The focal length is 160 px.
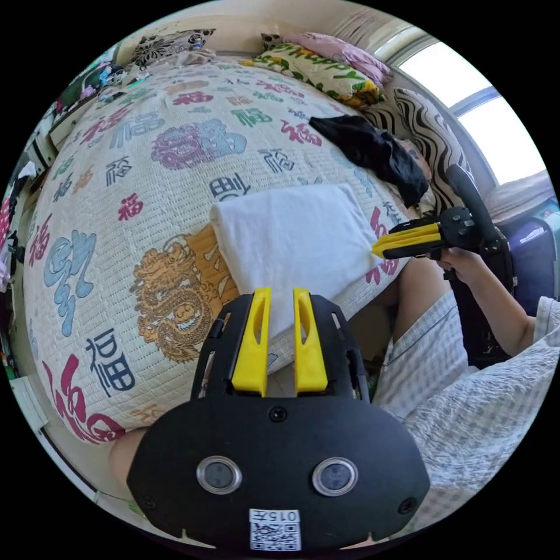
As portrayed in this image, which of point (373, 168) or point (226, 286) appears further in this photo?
point (373, 168)

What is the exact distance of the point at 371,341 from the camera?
87.8 centimetres

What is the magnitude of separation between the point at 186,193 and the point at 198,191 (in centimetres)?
1.8

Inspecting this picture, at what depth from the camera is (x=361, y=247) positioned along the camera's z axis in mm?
266

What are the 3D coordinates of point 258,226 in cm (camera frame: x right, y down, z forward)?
(-2.8, -7.4, 19.4)

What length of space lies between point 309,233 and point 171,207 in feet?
0.656

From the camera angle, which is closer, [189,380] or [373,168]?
[189,380]

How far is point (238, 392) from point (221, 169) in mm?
284

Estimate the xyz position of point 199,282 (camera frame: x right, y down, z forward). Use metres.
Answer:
(-0.099, -0.004, 0.184)

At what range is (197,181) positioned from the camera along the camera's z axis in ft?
0.646

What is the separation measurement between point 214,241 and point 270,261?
7.9cm

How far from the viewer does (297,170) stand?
0.852 ft

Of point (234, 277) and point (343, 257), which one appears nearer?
point (234, 277)

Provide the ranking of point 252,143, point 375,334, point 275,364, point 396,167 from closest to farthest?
point 275,364 → point 252,143 → point 396,167 → point 375,334

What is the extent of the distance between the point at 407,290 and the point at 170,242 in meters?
0.491

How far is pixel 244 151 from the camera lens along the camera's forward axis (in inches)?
8.93

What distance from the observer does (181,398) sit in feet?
0.488

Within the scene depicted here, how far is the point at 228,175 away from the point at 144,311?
0.740 ft

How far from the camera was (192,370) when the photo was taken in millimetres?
159

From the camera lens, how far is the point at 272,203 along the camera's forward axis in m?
0.204

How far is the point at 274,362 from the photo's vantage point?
0.651ft

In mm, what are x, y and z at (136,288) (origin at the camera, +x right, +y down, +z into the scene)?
(-178, 3, 153)

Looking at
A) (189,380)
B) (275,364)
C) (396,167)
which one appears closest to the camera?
(189,380)
